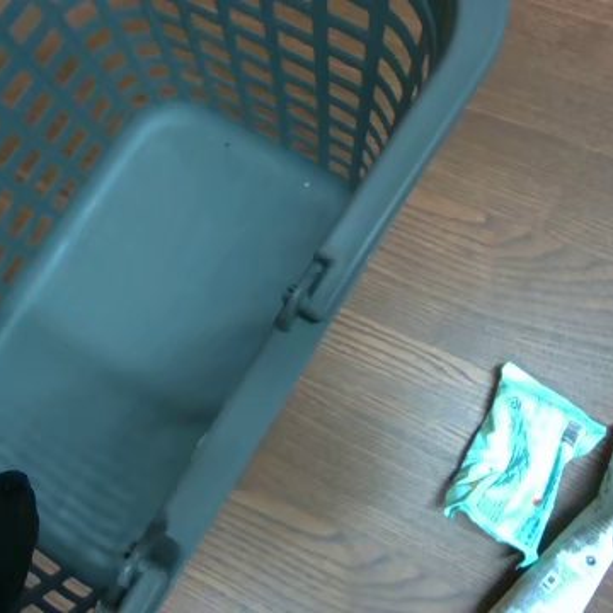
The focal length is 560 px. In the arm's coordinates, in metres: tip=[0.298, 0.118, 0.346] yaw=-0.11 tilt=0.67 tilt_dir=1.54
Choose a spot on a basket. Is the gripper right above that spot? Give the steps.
Basket: at (92, 181)
Going straight down, the gripper lands at: (339, 446)
Error right in the picture: about -0.210 m
Error up in the picture: about 0.216 m
Picture right, in the arm's axes = (cos(yaw), sin(yaw)) = (cos(-0.11), sin(-0.11)) = (0.994, -0.110)
Picture up, in the arm's axes = (-sin(yaw), cos(yaw)) = (0.110, 0.994)
Move = error right * picture right + error up * picture up = -0.210 * (0.994, -0.110) + 0.216 * (0.110, 0.994) = (-0.185, 0.238) m
New position = tip + move = (0.298, 0.118) + (-0.185, 0.238) = (0.113, 0.356) m
Length of the move = sqrt((-0.185)^2 + 0.238^2) = 0.301 m
Lined up (within 0.02 m)? 0.301 >= 0.02, so no
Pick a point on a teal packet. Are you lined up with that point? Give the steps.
Teal packet: at (538, 431)
Going straight down, the gripper lands at: (339, 446)
Error right in the picture: about 0.145 m
Error up in the picture: about 0.013 m
Picture right, in the arm's axes = (cos(yaw), sin(yaw)) = (cos(-0.11), sin(-0.11)) = (0.994, -0.110)
Picture up, in the arm's axes = (-sin(yaw), cos(yaw)) = (0.110, 0.994)
Move = error right * picture right + error up * picture up = 0.145 * (0.994, -0.110) + 0.013 * (0.110, 0.994) = (0.146, -0.003) m
New position = tip + move = (0.298, 0.118) + (0.146, -0.003) = (0.444, 0.115) m
Length of the move = sqrt(0.146^2 + (-0.003)^2) = 0.146 m
Lined up (within 0.02 m)? 0.146 >= 0.02, so no
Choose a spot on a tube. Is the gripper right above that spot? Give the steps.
Tube: at (557, 584)
Going straight down, the gripper lands at: (339, 446)
Error right in the picture: about 0.148 m
Error up in the picture: about -0.089 m
Picture right, in the arm's axes = (cos(yaw), sin(yaw)) = (cos(-0.11), sin(-0.11)) = (0.994, -0.110)
Picture up, in the arm's axes = (-sin(yaw), cos(yaw)) = (0.110, 0.994)
Move = error right * picture right + error up * picture up = 0.148 * (0.994, -0.110) + (-0.089) * (0.110, 0.994) = (0.137, -0.105) m
New position = tip + move = (0.298, 0.118) + (0.137, -0.105) = (0.435, 0.013) m
Length of the move = sqrt(0.137^2 + (-0.105)^2) = 0.173 m
Lined up (within 0.02 m)? 0.173 >= 0.02, so no
